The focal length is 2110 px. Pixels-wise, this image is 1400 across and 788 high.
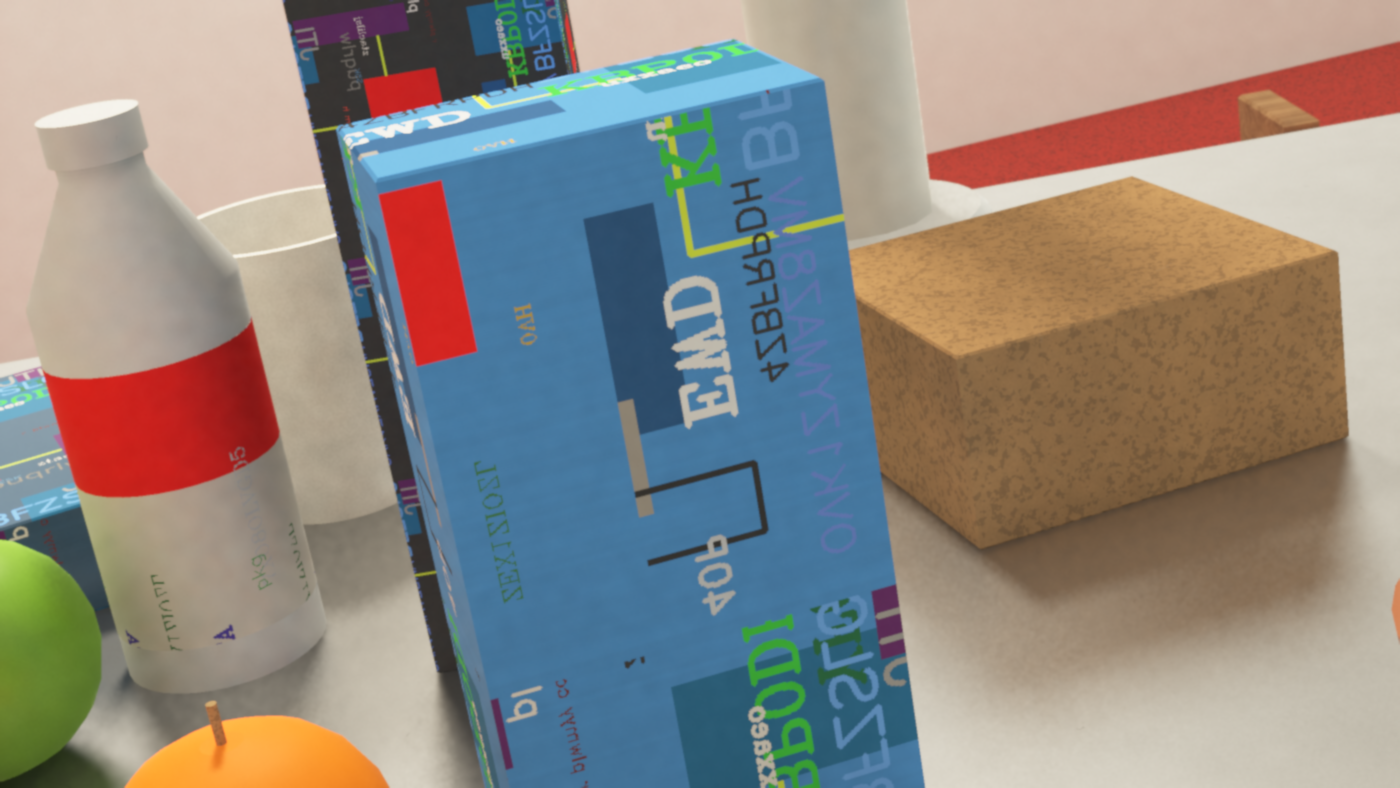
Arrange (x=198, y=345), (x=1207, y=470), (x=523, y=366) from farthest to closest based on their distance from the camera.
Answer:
(x=1207, y=470) → (x=198, y=345) → (x=523, y=366)

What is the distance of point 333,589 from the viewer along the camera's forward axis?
0.709 meters

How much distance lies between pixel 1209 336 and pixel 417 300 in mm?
301

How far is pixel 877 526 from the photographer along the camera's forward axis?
505 mm

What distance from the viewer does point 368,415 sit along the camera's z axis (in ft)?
2.468

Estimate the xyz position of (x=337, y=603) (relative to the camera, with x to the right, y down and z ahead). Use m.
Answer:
(-0.120, 0.069, 0.697)

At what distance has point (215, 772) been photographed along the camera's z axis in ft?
1.534

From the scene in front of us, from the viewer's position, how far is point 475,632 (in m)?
0.483

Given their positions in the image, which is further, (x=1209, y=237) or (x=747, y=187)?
(x=1209, y=237)

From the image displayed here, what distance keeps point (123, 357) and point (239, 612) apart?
0.289ft

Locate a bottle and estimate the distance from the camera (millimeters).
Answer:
(166, 418), 622 millimeters

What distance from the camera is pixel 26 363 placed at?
101.7cm

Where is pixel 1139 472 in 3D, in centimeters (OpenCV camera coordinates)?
(13.9, 2.5, 66.7)

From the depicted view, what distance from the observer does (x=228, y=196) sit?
3.996 metres

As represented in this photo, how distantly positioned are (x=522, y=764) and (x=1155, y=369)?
0.263 m

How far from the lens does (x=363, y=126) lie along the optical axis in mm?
499

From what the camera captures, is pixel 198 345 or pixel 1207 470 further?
pixel 1207 470

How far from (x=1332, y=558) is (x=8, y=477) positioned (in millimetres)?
449
